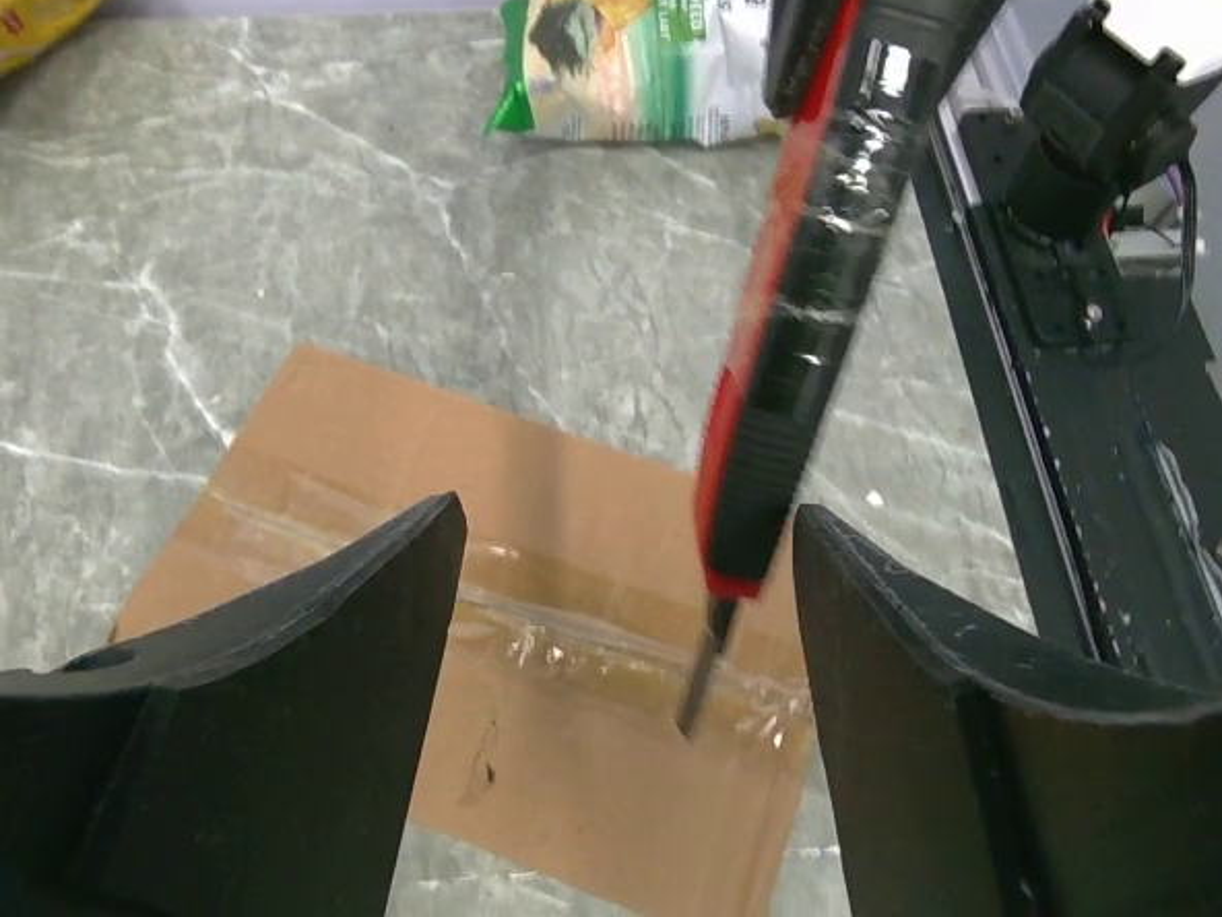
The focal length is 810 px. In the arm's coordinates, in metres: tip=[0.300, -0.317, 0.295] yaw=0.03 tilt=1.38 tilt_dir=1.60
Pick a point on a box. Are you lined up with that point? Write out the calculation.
Box: pixel (558, 763)
Where the gripper would land if it went straight down: (644, 696)
Offset right in the picture: about -0.031 m
Offset up in the picture: about -0.024 m
Picture right, in the arm's axes = (cos(yaw), sin(yaw)) = (cos(0.03), sin(0.03)) = (1.000, 0.030)
Picture up, in the arm's axes = (-sin(yaw), cos(yaw)) = (-0.030, 1.000)
Move = offset right * picture right + offset up * picture up = -0.031 * (1.000, 0.030) + (-0.024) * (-0.030, 1.000) = (-0.030, -0.025) m
Goal = tip + move = (0.300, -0.317) + (-0.030, -0.025) = (0.270, -0.342) m
Length of the move = sqrt((-0.030)^2 + (-0.025)^2) = 0.039 m
Lined up (within 0.02 m)? 0.039 >= 0.02, so no
